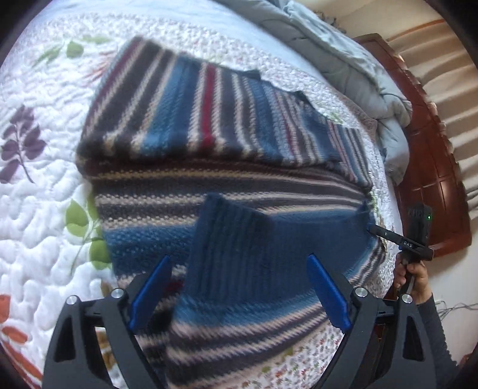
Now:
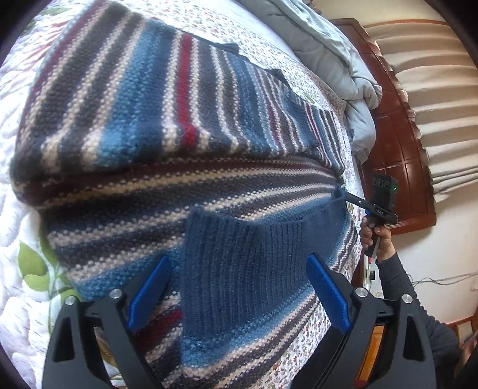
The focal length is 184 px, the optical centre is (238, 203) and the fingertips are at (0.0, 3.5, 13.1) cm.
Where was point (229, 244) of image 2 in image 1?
[236, 226]
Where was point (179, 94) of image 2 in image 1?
[203, 112]
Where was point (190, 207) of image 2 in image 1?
[207, 194]
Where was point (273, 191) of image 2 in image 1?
[286, 195]
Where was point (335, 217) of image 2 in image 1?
[359, 230]
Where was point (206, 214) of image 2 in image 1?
[217, 196]
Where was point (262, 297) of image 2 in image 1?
[265, 285]
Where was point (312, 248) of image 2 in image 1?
[326, 253]
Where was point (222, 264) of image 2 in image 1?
[228, 242]
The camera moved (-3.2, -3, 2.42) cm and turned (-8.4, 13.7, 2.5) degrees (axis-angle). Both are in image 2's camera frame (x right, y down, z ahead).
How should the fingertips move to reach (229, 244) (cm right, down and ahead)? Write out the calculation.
In image 1: (236, 226)
Lens distortion: small
Without the rotation = (236, 226) rotated by (8.4, -13.7, -2.5) degrees = (192, 200)
Disparity in y = 200 - 244 = -44 px
Pixels from centre = 200 - 203 = -3 px
Depth = (focal length * move down - pixels from centre * move ahead) / disparity = (184 * (-3) - (-3) * 2.42) / (-44) = (-552 - (-7.26)) / (-44) = -544.74 / (-44) = 12.4 cm
Right of the camera = (x - centre x) * depth / focal length = (229 - 238) * 12.4 / 184 = -0.6 cm
Down from the camera = (y - centre y) * depth / focal length = (244 - 203) * 12.4 / 184 = 2.8 cm
From the fingertips = (right, down, depth) - fingertips = (-0.6, 2.8, 12.4) - (0.0, 3.5, 13.1) = (-0.6, -0.7, -0.7) cm
Between the fingers? yes
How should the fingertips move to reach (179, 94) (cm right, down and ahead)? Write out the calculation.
In image 1: (203, 112)
Lens distortion: too large to triangulate
Depth by eye ≈ 11.3 cm
Right of the camera ≈ -4.4 cm
Down from the camera ≈ -8.1 cm
From the fingertips = (right, down, depth) - fingertips = (-4.4, -8.1, 11.3) - (0.0, 3.5, 13.1) = (-4.4, -11.6, -1.8) cm
Between the fingers? no
